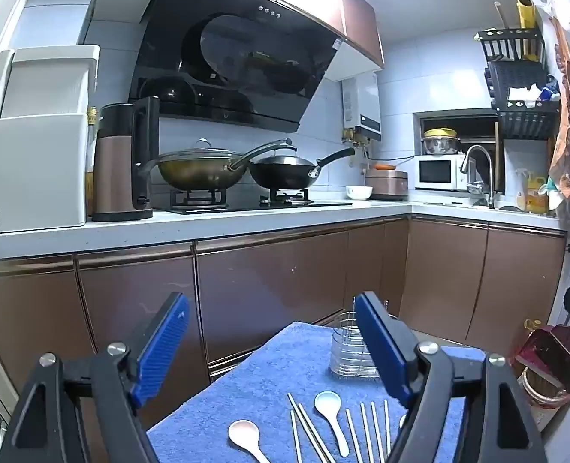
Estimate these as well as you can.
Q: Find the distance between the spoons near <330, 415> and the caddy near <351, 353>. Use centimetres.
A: approx 14.6 centimetres
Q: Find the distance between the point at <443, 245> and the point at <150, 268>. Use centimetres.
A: approx 130.1 centimetres
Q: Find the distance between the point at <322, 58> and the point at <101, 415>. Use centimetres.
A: approx 137.5 centimetres
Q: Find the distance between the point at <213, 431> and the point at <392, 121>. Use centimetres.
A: approx 215.6 centimetres
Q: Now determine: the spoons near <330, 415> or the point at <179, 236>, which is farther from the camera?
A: Probably the point at <179, 236>.
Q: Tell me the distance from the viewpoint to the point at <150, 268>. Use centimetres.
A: Maybe 48.3 centimetres.
